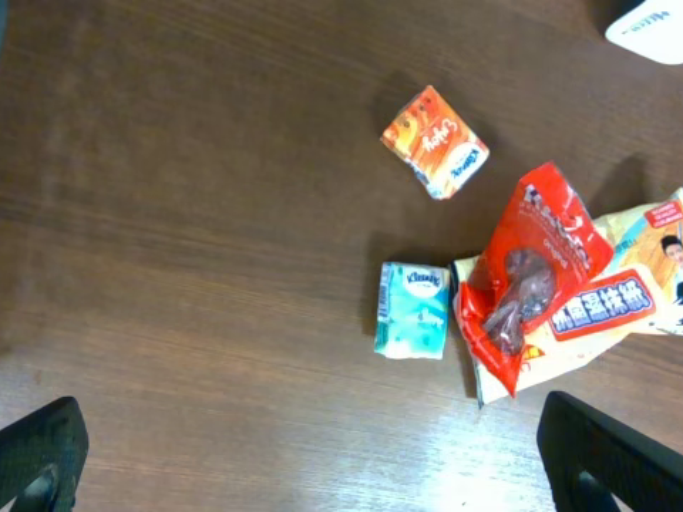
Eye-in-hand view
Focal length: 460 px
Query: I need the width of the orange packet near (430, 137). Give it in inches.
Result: 2.9
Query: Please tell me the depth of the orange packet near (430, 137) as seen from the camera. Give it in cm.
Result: 35.7
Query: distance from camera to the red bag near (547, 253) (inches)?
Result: 13.8
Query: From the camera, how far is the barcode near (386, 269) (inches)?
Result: 14.7
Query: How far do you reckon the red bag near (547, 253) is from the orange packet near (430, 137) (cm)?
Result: 12.6
